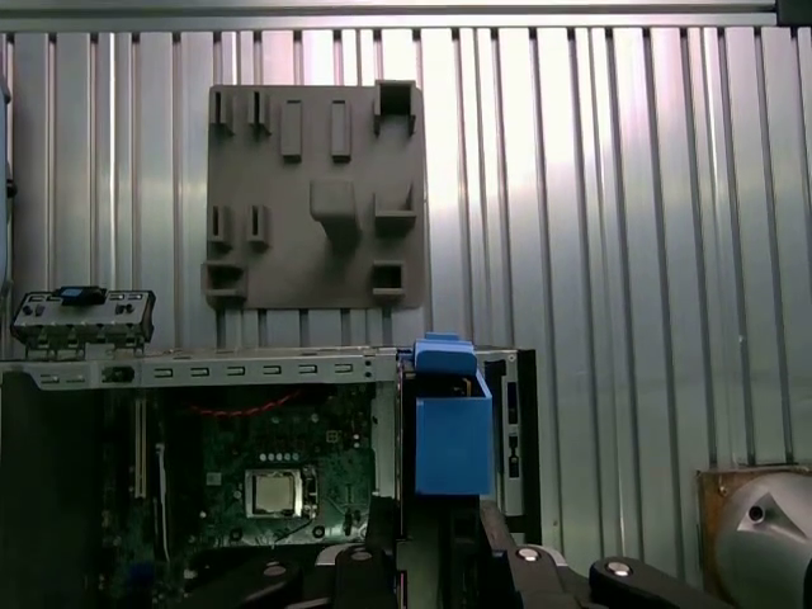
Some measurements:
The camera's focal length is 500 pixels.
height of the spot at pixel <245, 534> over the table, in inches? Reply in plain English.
Its height is 0.7 inches.
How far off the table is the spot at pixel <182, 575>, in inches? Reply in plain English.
Its height is 0.8 inches.
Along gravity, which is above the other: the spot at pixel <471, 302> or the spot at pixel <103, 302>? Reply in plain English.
The spot at pixel <103, 302> is higher.
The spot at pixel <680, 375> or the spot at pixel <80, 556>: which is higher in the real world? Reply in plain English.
It's the spot at pixel <80, 556>.
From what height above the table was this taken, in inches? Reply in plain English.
The camera is at 19.1 inches.
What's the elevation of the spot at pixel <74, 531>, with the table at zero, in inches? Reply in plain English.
Its height is 2.0 inches.
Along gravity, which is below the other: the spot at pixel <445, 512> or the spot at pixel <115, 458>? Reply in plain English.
It's the spot at pixel <115, 458>.
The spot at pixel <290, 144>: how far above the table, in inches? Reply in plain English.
Its height is 0.7 inches.
